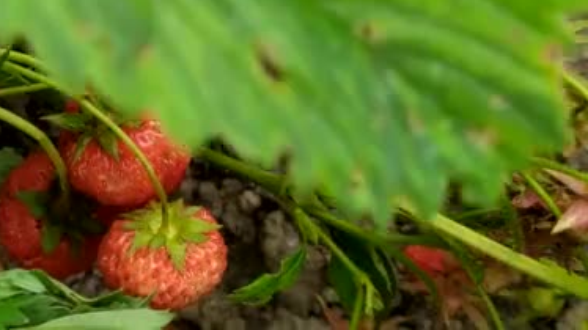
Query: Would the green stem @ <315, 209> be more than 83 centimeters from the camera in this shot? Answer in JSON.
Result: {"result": false}
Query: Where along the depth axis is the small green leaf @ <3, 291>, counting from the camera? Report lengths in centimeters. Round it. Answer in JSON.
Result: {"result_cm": 35}
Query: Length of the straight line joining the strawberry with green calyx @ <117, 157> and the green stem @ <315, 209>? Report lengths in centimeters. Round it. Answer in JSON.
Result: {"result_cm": 5}
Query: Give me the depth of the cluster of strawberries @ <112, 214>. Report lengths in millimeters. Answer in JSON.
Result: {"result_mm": 390}
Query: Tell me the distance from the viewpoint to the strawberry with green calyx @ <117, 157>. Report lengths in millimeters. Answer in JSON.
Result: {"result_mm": 368}
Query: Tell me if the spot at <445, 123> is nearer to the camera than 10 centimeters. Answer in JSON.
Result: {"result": false}
